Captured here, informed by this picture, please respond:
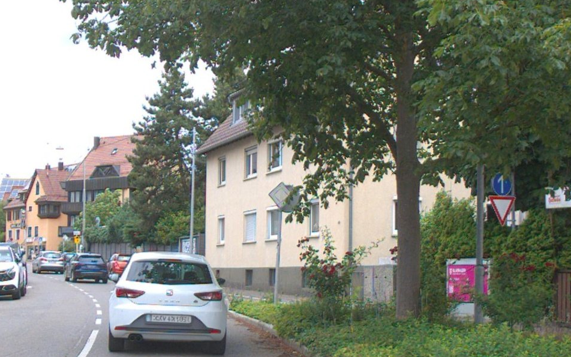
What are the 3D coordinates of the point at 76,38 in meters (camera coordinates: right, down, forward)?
(-2.87, -1.83, 13.22)

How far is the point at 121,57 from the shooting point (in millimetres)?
13606

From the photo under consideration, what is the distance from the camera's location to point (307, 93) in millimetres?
15699

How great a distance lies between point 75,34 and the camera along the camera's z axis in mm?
13218

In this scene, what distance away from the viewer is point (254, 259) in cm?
4415

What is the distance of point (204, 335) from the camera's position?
43.2ft

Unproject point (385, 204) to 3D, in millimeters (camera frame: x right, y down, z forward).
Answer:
(3683, 914, 36066)

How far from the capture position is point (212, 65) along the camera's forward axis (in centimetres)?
1369

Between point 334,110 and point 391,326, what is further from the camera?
point 334,110

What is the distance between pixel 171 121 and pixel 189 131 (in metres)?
1.22

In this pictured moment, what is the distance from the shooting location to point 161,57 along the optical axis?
13.6 metres

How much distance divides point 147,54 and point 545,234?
45.6 feet

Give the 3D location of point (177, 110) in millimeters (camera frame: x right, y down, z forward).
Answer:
(-6504, -3877, 58277)

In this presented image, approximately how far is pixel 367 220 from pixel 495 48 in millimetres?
25946

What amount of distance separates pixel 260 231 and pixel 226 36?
97.1ft

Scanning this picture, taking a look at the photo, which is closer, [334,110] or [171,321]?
[171,321]

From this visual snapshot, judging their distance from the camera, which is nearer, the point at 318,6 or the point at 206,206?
the point at 318,6

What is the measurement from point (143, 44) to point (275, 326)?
566 cm

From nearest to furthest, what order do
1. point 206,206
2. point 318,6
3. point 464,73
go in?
point 464,73, point 318,6, point 206,206

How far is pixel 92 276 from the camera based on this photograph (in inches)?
1799

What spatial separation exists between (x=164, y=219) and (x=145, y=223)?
3113 mm

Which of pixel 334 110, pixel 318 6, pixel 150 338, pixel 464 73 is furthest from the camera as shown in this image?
pixel 334 110

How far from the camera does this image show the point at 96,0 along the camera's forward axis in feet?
43.2
